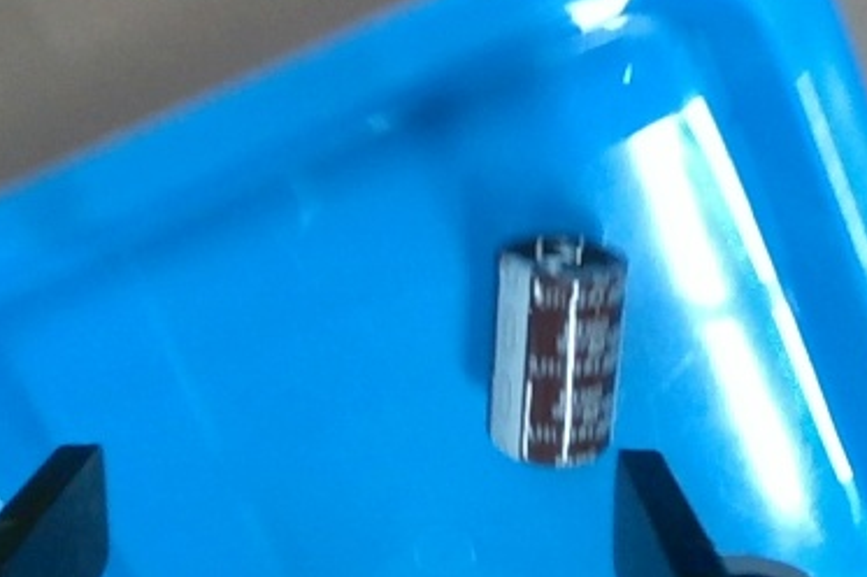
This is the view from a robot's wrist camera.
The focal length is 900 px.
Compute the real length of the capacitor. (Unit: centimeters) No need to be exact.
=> 5cm
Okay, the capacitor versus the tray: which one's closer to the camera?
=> the capacitor
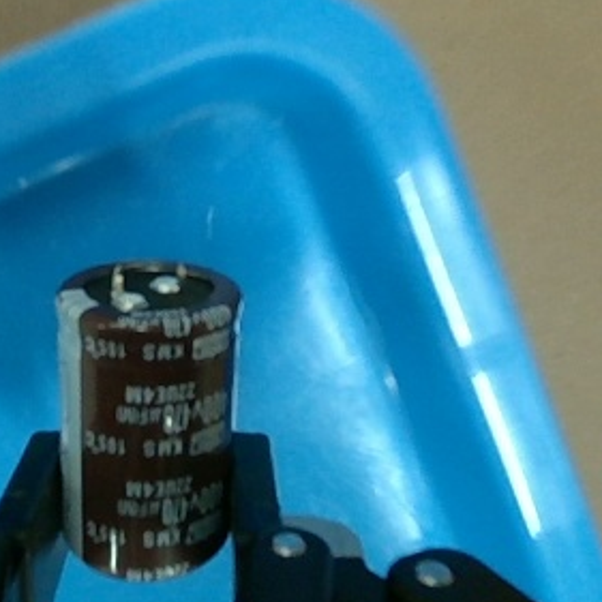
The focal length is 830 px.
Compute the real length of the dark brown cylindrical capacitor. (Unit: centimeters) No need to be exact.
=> 5cm
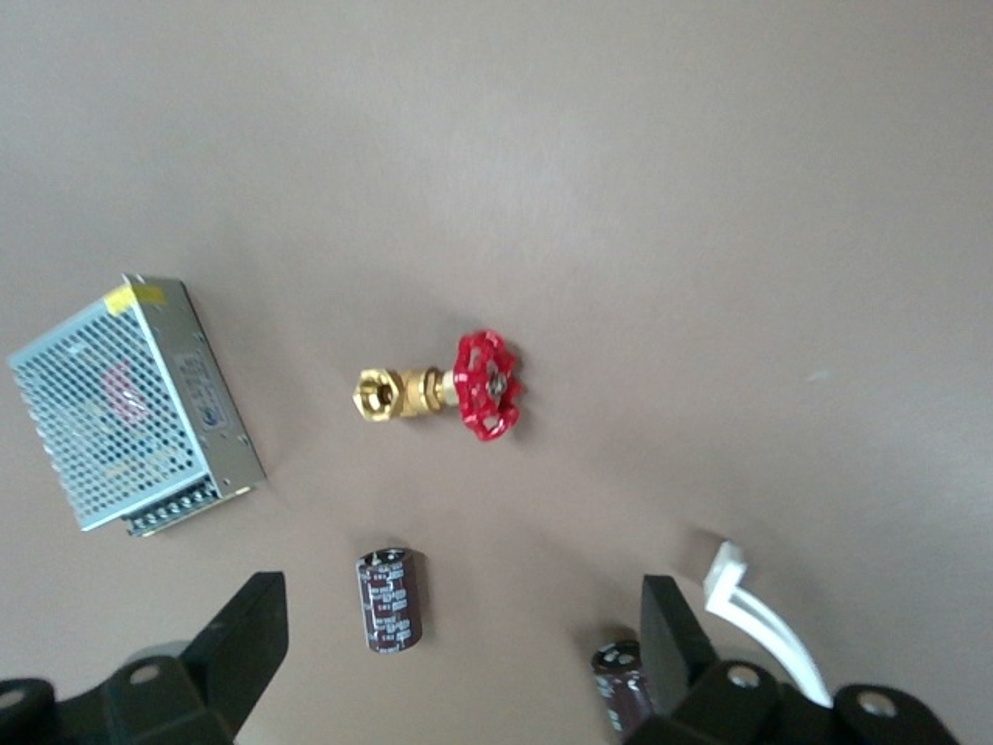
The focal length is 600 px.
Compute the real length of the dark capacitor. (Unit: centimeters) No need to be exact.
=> 5cm
